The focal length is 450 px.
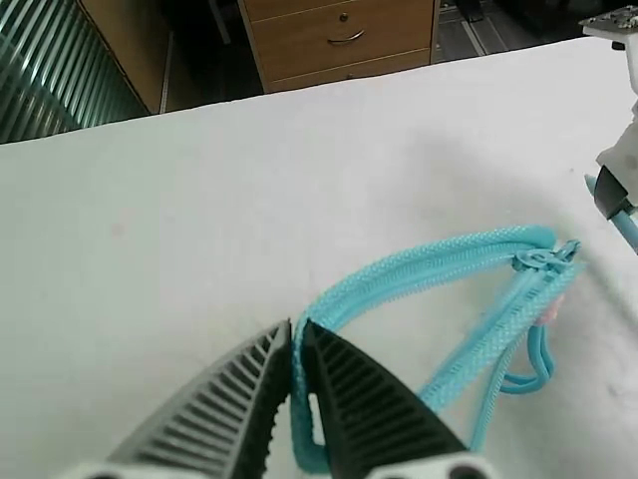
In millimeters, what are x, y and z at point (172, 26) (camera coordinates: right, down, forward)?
(-482, -696, 1475)

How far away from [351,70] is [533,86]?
988 millimetres

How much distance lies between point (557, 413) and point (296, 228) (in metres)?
0.227

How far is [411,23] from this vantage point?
1233 millimetres

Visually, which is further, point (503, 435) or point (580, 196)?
point (580, 196)

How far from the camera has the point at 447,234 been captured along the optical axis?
35.8 centimetres

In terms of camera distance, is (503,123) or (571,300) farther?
(503,123)

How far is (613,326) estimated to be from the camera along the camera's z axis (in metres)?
0.306

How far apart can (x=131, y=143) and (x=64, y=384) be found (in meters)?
0.234

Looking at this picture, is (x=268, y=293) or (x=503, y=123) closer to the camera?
(x=268, y=293)

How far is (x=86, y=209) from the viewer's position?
41.4 centimetres

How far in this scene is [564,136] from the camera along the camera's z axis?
391 mm

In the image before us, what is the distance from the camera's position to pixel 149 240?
388 millimetres

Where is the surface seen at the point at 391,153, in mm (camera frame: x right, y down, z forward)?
(64, -78, 405)

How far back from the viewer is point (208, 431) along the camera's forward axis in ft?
0.280

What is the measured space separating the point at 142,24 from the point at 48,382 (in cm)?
116.9

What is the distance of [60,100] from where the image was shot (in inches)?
34.51
